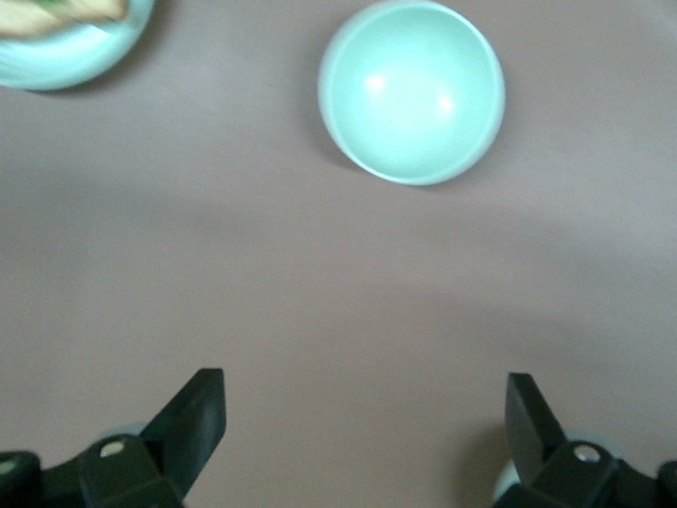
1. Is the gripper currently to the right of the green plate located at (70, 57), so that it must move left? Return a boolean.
true
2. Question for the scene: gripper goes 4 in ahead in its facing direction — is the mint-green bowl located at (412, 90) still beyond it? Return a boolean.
true
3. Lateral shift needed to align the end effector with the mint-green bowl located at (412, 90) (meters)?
right 0.024
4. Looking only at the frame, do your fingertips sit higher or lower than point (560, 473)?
higher
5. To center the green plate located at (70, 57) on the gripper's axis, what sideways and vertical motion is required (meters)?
left 0.255, up 0.173
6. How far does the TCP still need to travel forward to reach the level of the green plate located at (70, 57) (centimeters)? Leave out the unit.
23.7
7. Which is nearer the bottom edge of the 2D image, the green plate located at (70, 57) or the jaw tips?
the jaw tips
